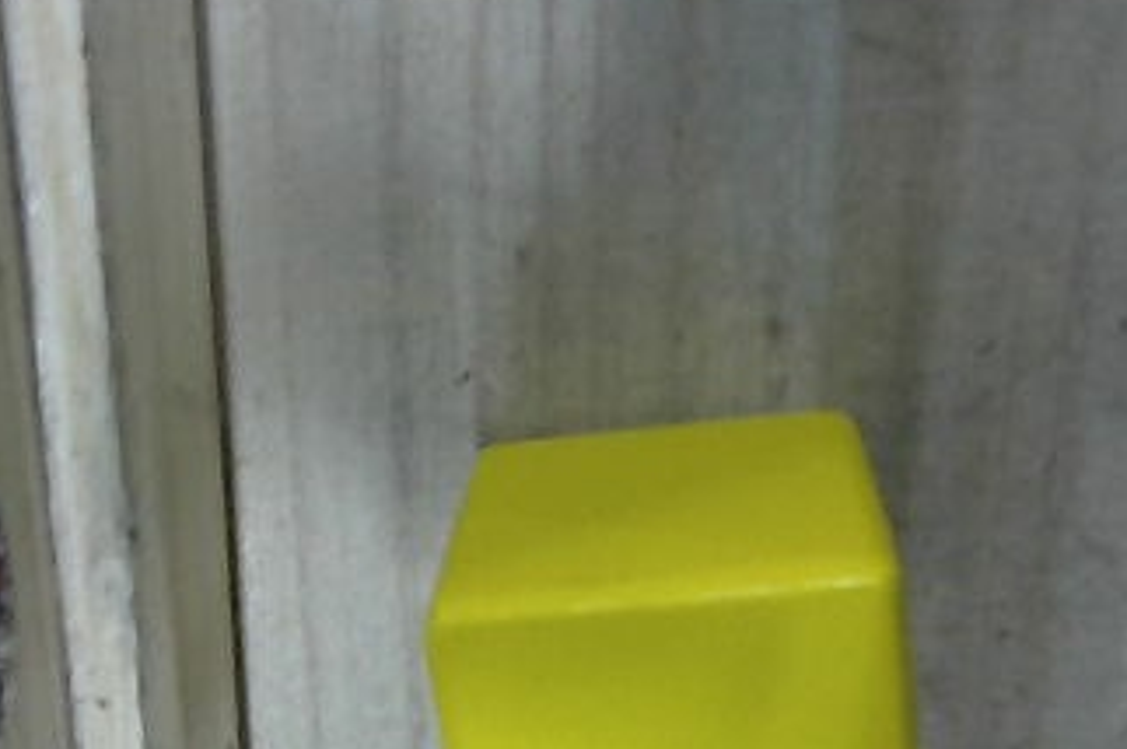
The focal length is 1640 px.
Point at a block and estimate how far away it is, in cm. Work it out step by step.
Position in the image: (684, 701)
Opposite edges: (440, 731), (911, 686)
Span in the image = sqrt((911 - 440)^2 + (731 - 686)^2) = 473 px
Real span ≈ 4.9 cm
Distance = focal length * real span / span in the image = 1640 * 4.9 / 473 = 17.0 cm
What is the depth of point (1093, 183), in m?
0.205
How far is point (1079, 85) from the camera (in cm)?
20.1
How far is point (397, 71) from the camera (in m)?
0.206
